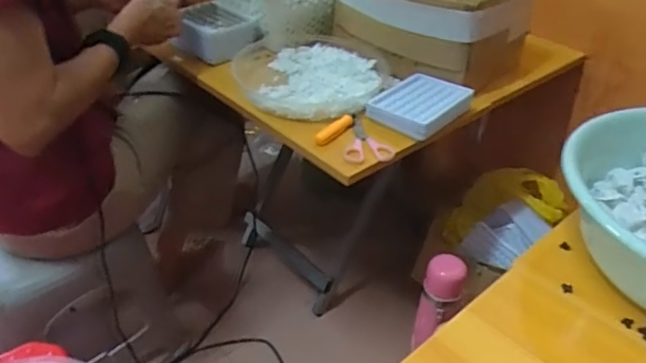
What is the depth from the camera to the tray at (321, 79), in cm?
84.6
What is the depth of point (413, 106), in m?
0.759
